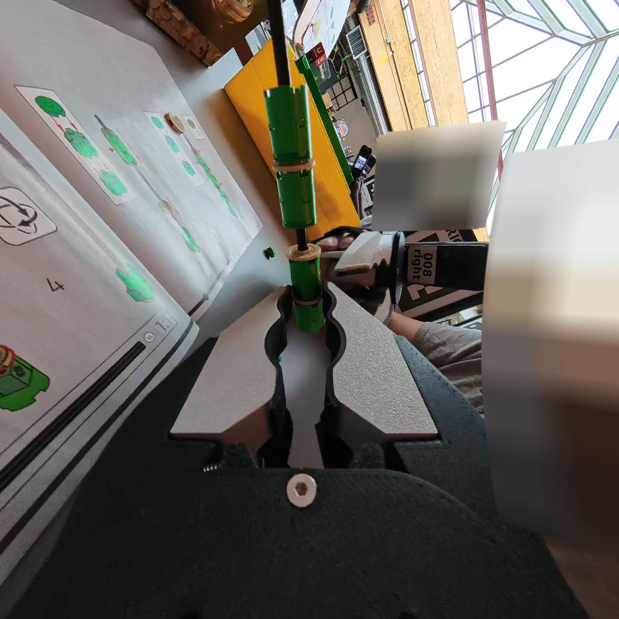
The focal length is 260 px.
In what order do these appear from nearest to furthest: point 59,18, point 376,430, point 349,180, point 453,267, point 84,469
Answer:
point 376,430 → point 84,469 → point 59,18 → point 453,267 → point 349,180

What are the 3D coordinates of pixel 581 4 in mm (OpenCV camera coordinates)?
(4637, -5203, 4424)

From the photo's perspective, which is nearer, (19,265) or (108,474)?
(108,474)

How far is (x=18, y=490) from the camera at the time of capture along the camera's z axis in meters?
0.072

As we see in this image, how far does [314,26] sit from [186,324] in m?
1.399

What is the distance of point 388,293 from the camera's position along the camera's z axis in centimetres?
23.3

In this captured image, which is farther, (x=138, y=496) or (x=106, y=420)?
(x=106, y=420)

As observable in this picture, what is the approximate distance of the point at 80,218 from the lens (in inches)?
4.09

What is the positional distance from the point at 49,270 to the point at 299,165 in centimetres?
9.5

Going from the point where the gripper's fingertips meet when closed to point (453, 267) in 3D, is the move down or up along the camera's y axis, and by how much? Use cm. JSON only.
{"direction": "up", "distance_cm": 2.7}

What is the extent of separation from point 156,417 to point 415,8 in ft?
23.082

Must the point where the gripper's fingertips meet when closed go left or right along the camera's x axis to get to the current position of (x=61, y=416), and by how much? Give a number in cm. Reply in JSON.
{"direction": "left", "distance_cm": 7.9}

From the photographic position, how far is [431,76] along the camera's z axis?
494.5 centimetres

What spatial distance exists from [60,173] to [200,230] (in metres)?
0.088

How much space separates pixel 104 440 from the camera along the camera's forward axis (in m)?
0.091

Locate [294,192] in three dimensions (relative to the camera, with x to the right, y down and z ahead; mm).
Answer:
(-6, -48, 106)

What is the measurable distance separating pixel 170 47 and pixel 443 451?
398 mm

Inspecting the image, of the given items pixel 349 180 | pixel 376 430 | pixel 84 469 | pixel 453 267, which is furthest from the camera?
pixel 349 180

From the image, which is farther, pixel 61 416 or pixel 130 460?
pixel 61 416

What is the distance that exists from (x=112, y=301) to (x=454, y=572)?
12.6cm

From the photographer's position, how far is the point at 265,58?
0.340 m

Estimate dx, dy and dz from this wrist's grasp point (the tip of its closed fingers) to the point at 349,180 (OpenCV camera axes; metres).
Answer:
(0.127, -0.395, 0.669)

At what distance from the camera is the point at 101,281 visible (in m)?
0.102

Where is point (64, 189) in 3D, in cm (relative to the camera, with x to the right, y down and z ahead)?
(-10.0, -4.9, 10.5)

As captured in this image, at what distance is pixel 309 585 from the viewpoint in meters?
0.040

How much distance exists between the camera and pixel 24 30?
122 mm

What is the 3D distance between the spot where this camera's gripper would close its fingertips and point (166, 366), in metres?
0.083
